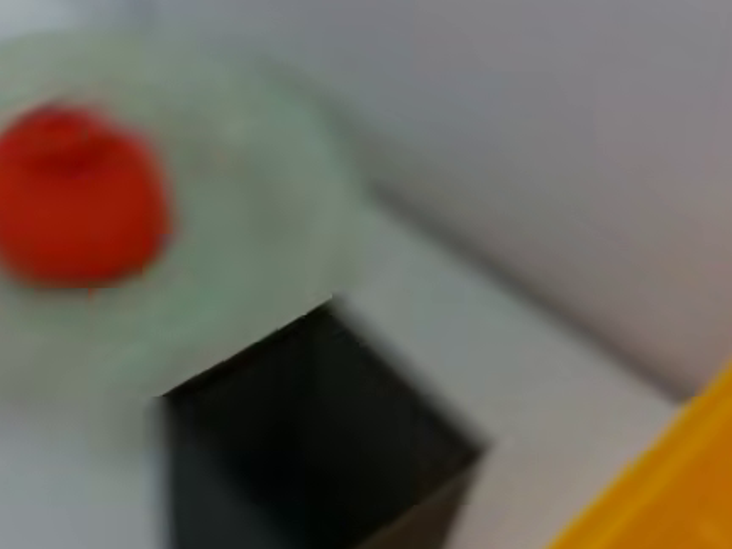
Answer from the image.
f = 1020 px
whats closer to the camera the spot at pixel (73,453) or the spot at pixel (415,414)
spot at pixel (415,414)

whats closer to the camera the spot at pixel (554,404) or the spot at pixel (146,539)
spot at pixel (146,539)

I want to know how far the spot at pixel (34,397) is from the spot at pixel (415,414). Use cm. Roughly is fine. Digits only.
18

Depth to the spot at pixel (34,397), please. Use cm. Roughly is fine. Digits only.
42

